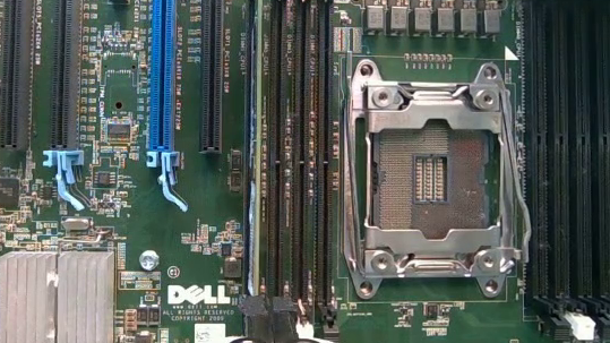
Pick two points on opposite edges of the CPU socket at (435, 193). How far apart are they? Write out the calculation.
True size: about 8.4 cm
Edges: (434, 84), (436, 278)
Size in pixels = sqrt((436 - 434)^2 + (278 - 84)^2) = 194 px
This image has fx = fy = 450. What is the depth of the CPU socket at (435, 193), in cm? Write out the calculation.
Distance = focal length * true size / size in pixels = 450 * 8.4 / 194 = 19.5 cm
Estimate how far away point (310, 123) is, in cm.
19.4
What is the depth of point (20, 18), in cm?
18.4
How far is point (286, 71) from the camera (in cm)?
19.4
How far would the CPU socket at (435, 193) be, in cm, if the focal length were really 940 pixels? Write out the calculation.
Distance = focal length * true size / size in pixels = 940 * 8.4 / 194 = 40.7 cm
